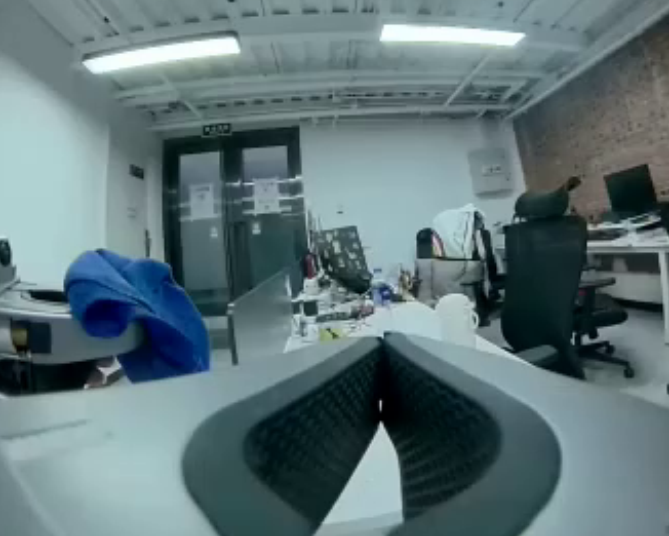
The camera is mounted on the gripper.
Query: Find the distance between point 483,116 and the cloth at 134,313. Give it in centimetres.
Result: 461.8 centimetres
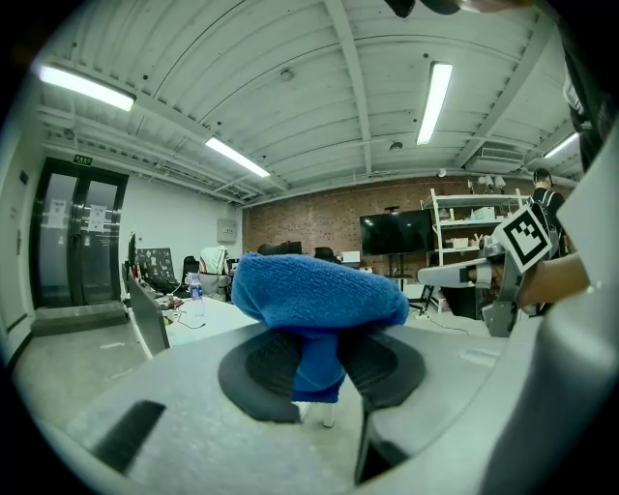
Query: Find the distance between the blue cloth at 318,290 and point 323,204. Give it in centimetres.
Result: 334.9 centimetres
